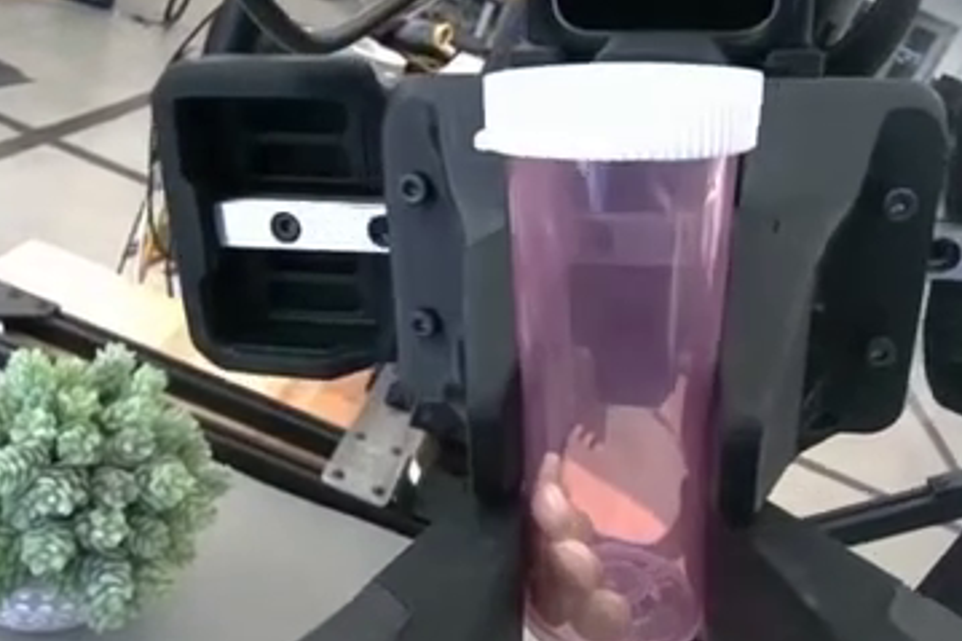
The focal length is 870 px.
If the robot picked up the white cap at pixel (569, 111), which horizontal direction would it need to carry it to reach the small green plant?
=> Left.
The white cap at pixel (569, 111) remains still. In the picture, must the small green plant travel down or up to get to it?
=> Up.
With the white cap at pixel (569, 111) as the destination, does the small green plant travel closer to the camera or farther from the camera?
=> Closer.
